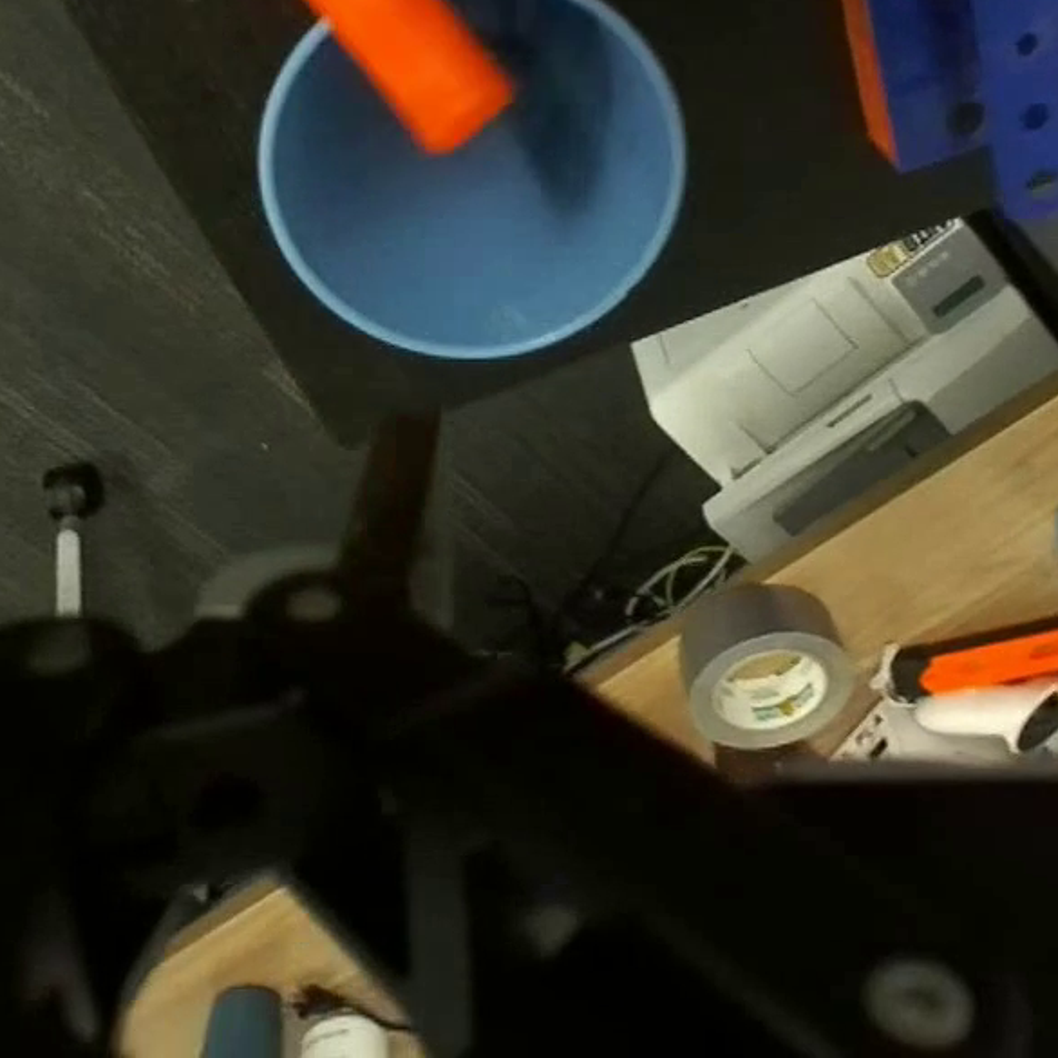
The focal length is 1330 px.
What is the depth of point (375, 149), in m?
0.353
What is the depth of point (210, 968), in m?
1.087
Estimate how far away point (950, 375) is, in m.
1.427
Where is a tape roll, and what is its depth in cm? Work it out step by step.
Pixel: (764, 662)
Edge pixels: (685, 685), (836, 645)
Size in the image = sqrt((836 - 685)**2 + (685 - 645)**2) = 156 px
Actual size ~ 10.7 cm
Distance from the camera = focal length * actual size / size in the image = 1330 * 10.7 / 156 = 91.2 cm
